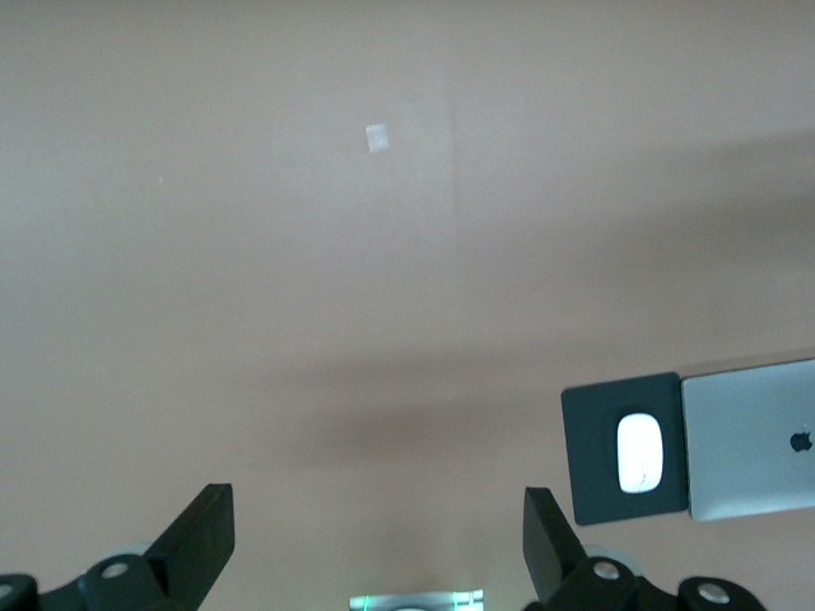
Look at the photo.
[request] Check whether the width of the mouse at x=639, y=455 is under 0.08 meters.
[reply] yes
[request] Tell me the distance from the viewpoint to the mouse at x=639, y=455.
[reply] approx. 0.665 meters
